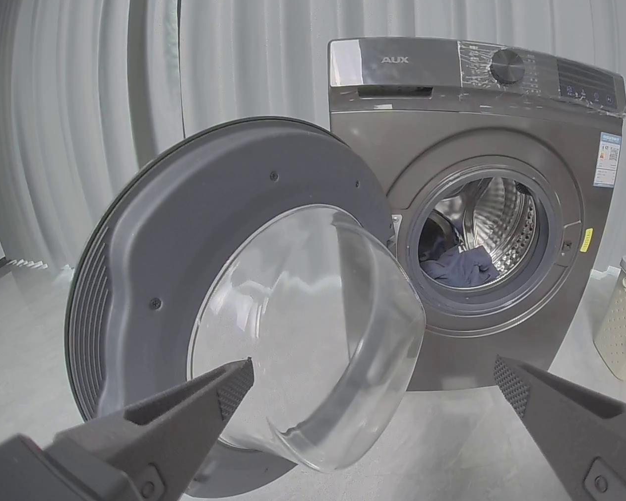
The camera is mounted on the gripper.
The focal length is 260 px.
[request] What's the depth to the door at (191, 219)?
[reply] 167 millimetres
[request] Guess how far the spot at pixel (460, 268) is from the lens.
[reply] 608 millimetres
[request] Who's farther from the camera here, the spot at pixel (178, 324) or the spot at pixel (299, 218)?
[reply] The spot at pixel (299, 218)
[request] Which is closer to the camera if you compare the spot at pixel (285, 451) and the spot at pixel (442, 225)?
[reply] The spot at pixel (285, 451)
